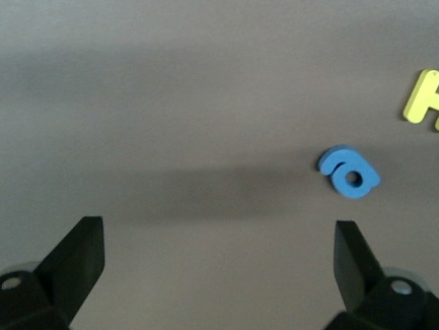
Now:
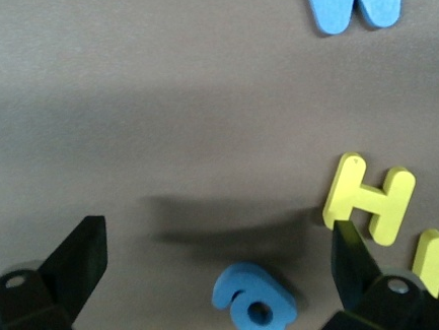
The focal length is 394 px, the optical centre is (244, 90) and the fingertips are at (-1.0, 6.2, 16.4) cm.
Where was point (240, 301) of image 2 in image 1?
[340, 170]
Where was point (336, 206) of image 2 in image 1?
[415, 106]
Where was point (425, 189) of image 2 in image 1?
out of view
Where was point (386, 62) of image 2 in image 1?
out of view
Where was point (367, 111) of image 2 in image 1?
out of view
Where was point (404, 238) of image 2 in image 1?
out of view
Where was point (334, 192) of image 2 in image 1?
[415, 95]
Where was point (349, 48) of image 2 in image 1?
out of view
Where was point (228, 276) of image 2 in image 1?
[333, 152]
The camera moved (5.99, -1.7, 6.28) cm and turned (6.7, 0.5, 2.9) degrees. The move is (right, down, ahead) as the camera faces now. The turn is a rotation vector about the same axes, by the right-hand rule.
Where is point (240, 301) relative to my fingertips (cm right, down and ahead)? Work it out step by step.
Match in image 1: (340, 170)
Lens distortion: small
With the camera's turn undone = (340, 170) rotated by (-6.7, -0.5, -2.9) degrees = (344, 214)
Disparity in x = 344 - 240 = 104 px
Pixels from centre = 344 - 244 = 100 px
Depth = (focal length * move right - pixels from centre * move ahead) / disparity = (394 * 5.99 - 100 * 6.28) / 104 = (2360.06 - 628) / 104 = 1732.06 / 104 = 16.7 cm
Right of the camera = (x - centre x) * depth / focal length = (240 - 244) * 16.7 / 394 = -0.2 cm
Down from the camera = (y - centre y) * depth / focal length = (301 - 90) * 16.7 / 394 = 8.9 cm
Offset = (right, down, depth) - fingertips = (-0.2, 8.9, 16.7) - (-1.0, 6.2, 16.4) = (0.8, 2.7, 0.3) cm
Between the fingers? no
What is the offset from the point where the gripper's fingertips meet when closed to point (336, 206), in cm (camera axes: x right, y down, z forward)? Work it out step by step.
Match in image 1: (415, 106)
Lens distortion: small
With the camera's turn undone = (415, 106) rotated by (-6.7, -0.5, -2.9) degrees = (414, 144)
Disparity in x = 414 - 336 = 78 px
Pixels from centre = 414 - 244 = 170 px
Depth = (focal length * move right - pixels from centre * move ahead) / disparity = (394 * 5.99 - 170 * 6.28) / 78 = (2360.06 - 1067.6) / 78 = 1292.46 / 78 = 16.6 cm
Right of the camera = (x - centre x) * depth / focal length = (336 - 244) * 16.6 / 394 = 3.9 cm
Down from the camera = (y - centre y) * depth / focal length = (206 - 90) * 16.6 / 394 = 4.9 cm
Offset = (right, down, depth) - fingertips = (3.9, 4.9, 16.6) - (-1.0, 6.2, 16.4) = (4.9, -1.3, 0.2) cm
Between the fingers? maybe
